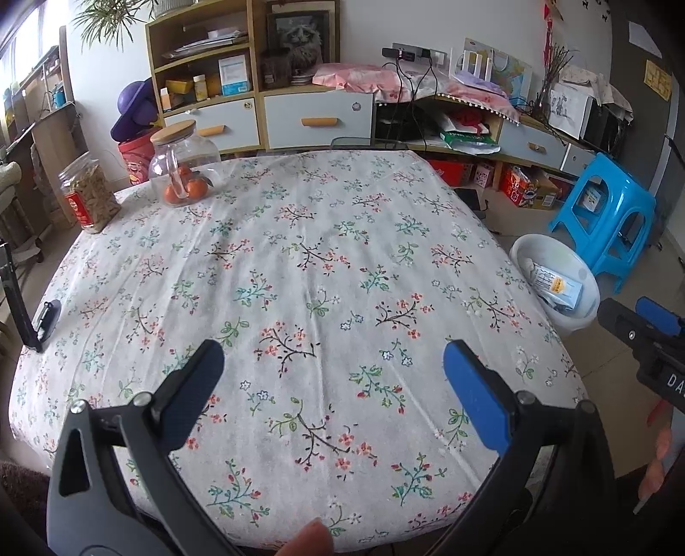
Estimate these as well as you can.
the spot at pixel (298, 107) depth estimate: 75 cm
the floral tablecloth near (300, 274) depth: 28 cm
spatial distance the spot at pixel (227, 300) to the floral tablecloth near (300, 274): 8 cm
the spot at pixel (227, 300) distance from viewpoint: 26 cm
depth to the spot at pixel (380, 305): 26 cm
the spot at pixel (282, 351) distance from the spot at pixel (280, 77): 92 cm
